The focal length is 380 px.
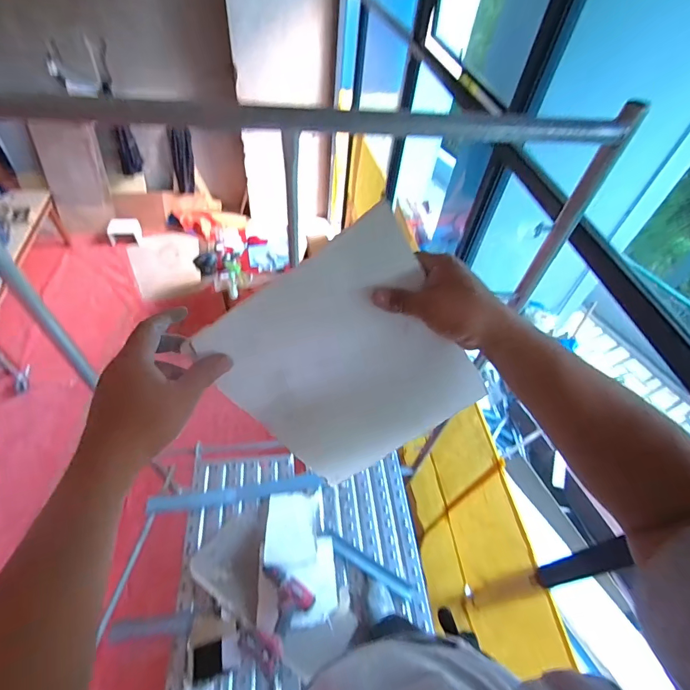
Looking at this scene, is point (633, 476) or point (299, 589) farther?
point (299, 589)

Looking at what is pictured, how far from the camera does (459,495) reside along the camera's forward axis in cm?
225.9

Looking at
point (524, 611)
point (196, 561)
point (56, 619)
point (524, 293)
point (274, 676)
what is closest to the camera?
point (56, 619)

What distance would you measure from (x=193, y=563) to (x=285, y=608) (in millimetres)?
341

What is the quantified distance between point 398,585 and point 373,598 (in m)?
0.108

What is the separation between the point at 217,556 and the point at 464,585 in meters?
1.662

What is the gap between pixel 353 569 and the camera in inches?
50.85

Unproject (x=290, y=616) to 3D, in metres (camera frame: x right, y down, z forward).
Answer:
(-0.158, 0.782, 1.101)

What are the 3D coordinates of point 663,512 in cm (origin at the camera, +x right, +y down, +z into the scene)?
(25.5, 13.5, 30.7)

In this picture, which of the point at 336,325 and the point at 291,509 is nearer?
the point at 336,325

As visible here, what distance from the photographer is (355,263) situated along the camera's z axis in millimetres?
357

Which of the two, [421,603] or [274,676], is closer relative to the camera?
[274,676]

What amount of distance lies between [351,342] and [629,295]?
1.076 metres

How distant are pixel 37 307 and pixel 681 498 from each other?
3.645 ft

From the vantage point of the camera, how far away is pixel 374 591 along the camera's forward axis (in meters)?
1.219

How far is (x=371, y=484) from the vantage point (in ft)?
4.772

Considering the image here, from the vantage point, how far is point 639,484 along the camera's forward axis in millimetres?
316

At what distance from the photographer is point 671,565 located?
264 millimetres

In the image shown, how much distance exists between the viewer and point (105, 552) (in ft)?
0.972

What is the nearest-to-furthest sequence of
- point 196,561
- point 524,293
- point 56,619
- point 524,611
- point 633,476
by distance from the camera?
point 56,619
point 633,476
point 524,293
point 196,561
point 524,611

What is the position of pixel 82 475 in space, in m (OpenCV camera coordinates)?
(-0.197, 0.098, 0.287)

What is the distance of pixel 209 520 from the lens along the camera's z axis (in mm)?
1327

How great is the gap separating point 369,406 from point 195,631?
1.177 m
